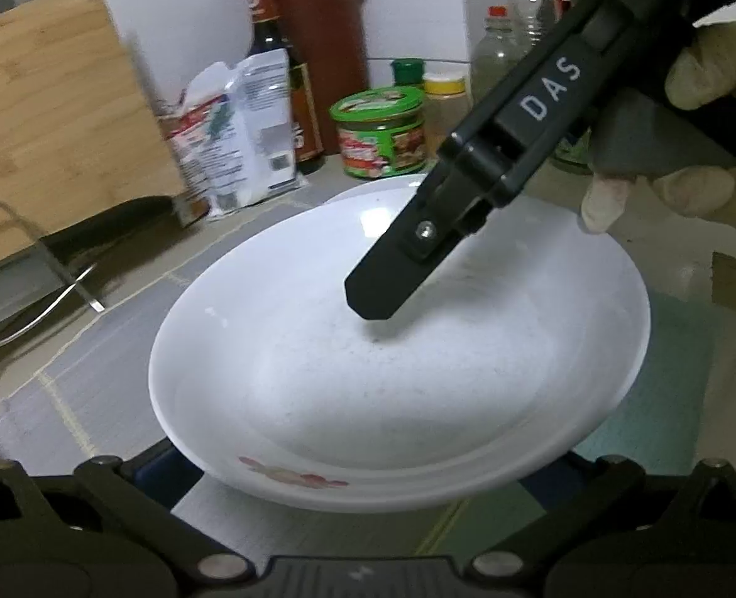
Depth estimate for the white deep plate at (398, 386), please. Give it in centimeters.
16.5 centimeters
Checking: how far is point (489, 26) from my camera right now? Give it in centimeters.
43.7 centimeters
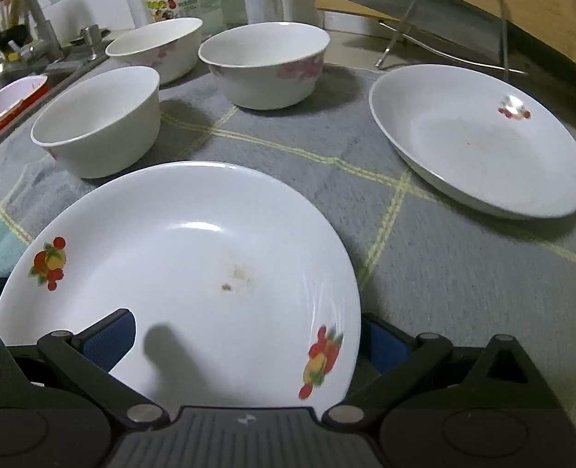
Depth estimate for point (3, 271), please. Give it in centimeters.
17.8 centimeters
Checking: how far is point (188, 242) from my camera right now? Give it in centimeters.
18.0 centimeters
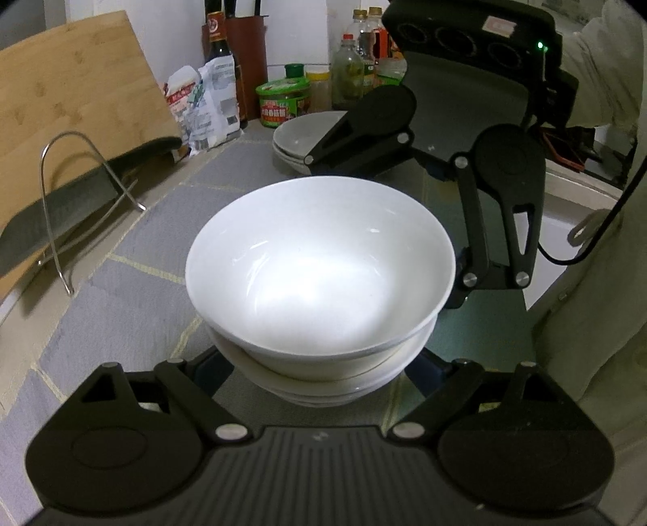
Depth estimate for the grey mat at (134, 259), please. Give it in centimeters.
27.3 centimeters
Checking: how far is point (498, 83) from my camera right now? Give it in centimeters.
11.6 centimeters
